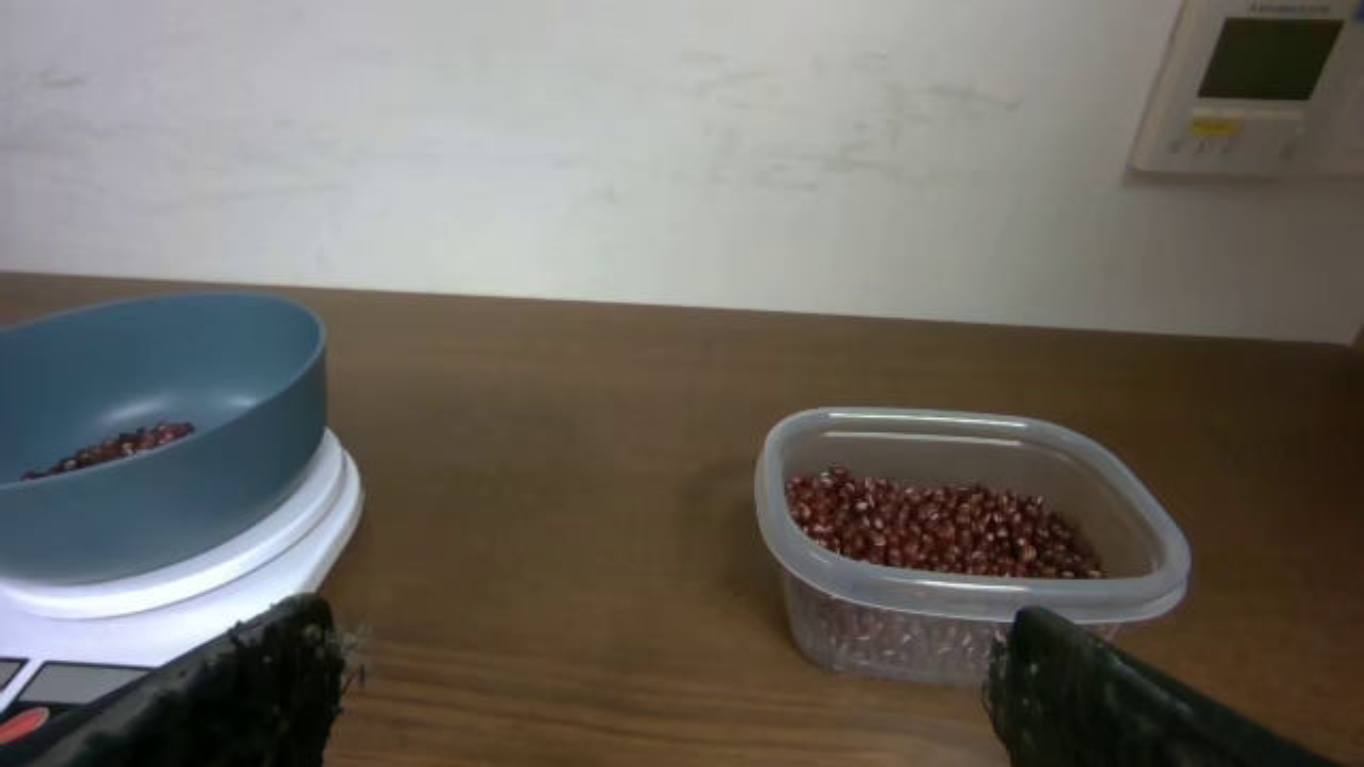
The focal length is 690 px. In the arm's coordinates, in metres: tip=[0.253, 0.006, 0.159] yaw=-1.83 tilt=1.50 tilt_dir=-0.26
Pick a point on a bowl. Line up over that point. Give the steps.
Bowl: at (201, 358)
Going straight down, the gripper lands: below the picture
Error right in the picture ≈ -0.254 m
Error up in the picture ≈ 0.259 m
Picture right, in the arm's axes = (cos(yaw), sin(yaw)) = (cos(-1.83), sin(-1.83)) = (-0.256, -0.967)
Picture up, in the arm's axes = (-sin(yaw), cos(yaw)) = (0.967, -0.256)
Move = error right · picture right + error up · picture up = -0.254 · (-0.256, -0.967) + 0.259 · (0.967, -0.256) = (0.315, 0.179) m
Target = tip + move = (0.253, 0.006) + (0.315, 0.179) = (0.568, 0.185) m
Length of the move = √(0.315² + 0.179²) = 0.362 m
Already lined up (within 0.02 m)? 0.362 ≥ 0.02, so no
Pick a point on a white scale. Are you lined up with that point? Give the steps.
White scale: at (92, 631)
Going straight down, the gripper lands: below the picture
Error right in the picture ≈ -0.229 m
Error up in the picture ≈ 0.120 m
Picture right, in the arm's axes = (cos(yaw), sin(yaw)) = (cos(-1.83), sin(-1.83)) = (-0.256, -0.967)
Picture up, in the arm's axes = (-sin(yaw), cos(yaw)) = (0.967, -0.256)
Move = error right · picture right + error up · picture up = -0.229 · (-0.256, -0.967) + 0.120 · (0.967, -0.256) = (0.175, 0.191) m
Target = tip + move = (0.253, 0.006) + (0.175, 0.191) = (0.428, 0.197) m
Length of the move = √(0.175² + 0.191²) = 0.259 m
Lined up (within 0.02 m)? 0.259 ≥ 0.02, so no
